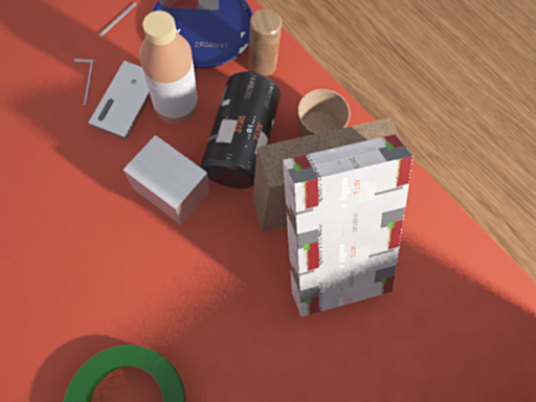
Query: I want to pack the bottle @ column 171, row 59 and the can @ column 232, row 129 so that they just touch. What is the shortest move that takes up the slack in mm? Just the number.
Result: 31
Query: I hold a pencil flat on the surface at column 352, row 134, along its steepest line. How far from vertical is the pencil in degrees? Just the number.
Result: 90
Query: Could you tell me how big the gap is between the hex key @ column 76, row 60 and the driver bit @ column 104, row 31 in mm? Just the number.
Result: 35
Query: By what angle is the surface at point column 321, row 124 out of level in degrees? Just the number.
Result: 0
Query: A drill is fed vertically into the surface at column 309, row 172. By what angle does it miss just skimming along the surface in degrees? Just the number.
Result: 62
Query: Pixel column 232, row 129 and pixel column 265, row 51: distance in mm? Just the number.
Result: 116
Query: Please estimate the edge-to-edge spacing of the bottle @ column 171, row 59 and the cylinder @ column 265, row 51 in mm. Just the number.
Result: 78
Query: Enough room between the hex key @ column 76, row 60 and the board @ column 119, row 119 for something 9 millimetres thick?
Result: Yes.
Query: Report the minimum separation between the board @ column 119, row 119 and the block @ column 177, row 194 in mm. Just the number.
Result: 46
